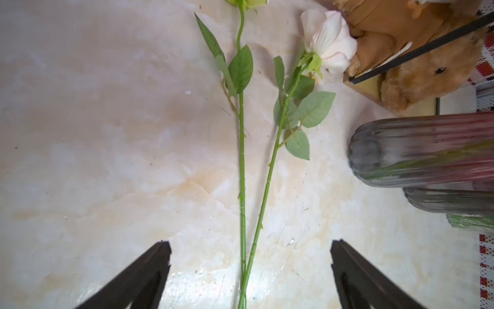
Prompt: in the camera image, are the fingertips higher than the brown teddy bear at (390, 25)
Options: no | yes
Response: no

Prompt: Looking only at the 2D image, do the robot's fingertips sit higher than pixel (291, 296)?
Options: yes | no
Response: yes

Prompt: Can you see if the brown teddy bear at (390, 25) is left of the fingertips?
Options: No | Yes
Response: No

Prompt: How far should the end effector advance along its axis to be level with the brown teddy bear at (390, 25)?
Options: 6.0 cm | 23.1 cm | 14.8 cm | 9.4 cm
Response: 23.1 cm

